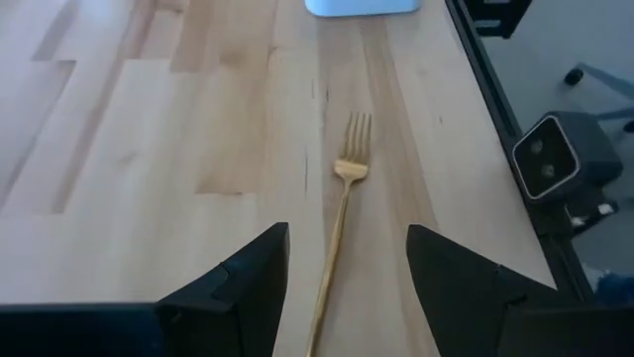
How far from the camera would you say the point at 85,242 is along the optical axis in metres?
0.206

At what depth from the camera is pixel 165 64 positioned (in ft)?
0.951

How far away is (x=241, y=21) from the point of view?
32.2cm

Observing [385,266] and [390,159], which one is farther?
[390,159]

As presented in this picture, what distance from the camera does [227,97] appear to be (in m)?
0.270

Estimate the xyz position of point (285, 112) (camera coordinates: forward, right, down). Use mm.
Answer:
(262, -28, -56)

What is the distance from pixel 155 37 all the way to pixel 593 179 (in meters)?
0.369

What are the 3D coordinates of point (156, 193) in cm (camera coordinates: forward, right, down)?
(22.4, -11.5, 0.9)

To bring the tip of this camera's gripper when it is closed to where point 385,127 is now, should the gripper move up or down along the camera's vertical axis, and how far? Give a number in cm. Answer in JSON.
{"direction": "up", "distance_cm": 6.2}

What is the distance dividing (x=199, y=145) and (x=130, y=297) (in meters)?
0.114

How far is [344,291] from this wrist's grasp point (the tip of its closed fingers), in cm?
9.5

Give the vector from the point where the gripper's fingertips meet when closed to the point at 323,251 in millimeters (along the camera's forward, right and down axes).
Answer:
(95, -8, 25)

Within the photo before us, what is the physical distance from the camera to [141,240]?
207mm

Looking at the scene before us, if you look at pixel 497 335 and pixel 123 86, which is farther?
pixel 123 86

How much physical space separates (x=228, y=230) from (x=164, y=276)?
4.6 centimetres

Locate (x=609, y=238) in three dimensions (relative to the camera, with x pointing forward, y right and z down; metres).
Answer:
(0.204, 0.186, 0.037)

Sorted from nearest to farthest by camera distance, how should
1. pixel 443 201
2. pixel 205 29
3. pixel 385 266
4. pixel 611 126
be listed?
1. pixel 385 266
2. pixel 443 201
3. pixel 205 29
4. pixel 611 126

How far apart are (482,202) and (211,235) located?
7.31 inches

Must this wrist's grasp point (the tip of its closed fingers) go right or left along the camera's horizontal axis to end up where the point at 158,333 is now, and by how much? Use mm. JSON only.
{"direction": "left", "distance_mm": 28}

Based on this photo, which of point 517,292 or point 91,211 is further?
point 91,211

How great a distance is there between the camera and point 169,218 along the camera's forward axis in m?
0.215

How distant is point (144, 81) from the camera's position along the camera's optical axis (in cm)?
27.9

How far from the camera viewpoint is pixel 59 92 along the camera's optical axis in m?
0.272

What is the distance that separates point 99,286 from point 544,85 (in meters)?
1.789

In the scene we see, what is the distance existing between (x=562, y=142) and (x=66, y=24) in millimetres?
439

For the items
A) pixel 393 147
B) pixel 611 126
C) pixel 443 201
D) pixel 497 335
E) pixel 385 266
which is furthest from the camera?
pixel 611 126

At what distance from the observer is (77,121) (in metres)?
0.256
